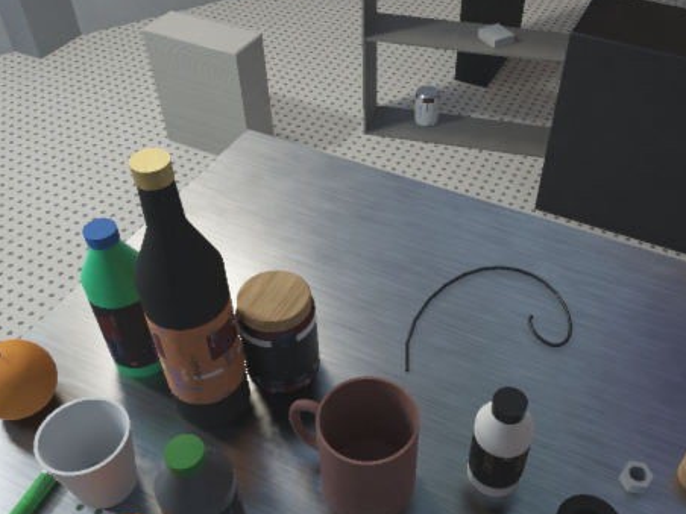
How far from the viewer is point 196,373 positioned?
0.673 m

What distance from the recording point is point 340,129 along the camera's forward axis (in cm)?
231.7

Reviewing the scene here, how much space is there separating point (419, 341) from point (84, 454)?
357 mm

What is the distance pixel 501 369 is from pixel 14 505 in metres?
0.492

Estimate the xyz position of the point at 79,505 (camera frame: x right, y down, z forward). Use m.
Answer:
(-0.240, 0.228, 0.678)

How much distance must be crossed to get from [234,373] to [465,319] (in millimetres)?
277

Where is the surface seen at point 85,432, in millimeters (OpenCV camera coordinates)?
(-237, 163, 685)

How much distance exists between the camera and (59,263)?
6.270 feet

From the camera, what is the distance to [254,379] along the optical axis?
2.483 feet

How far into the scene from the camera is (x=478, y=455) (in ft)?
2.093

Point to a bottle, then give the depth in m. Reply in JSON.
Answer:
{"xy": [117, 299], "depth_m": 0.700}

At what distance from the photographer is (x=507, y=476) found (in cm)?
64.1

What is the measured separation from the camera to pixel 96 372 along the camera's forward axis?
790 mm

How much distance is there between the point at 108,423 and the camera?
2.238ft
